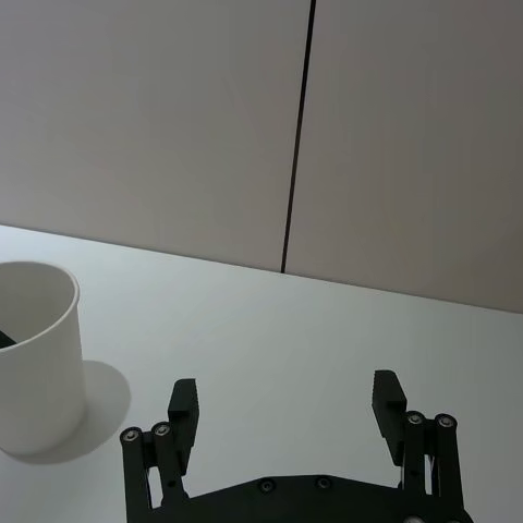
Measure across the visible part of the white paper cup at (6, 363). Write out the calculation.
Actual span ≈ 12.9 cm
Endpoints: (1, 263), (11, 452)
Span in the image = sqrt((11 - 1)^2 + (452 - 263)^2) = 189 px
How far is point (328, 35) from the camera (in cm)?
35.1
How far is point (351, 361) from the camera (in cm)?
39.6
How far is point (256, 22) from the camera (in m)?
0.356
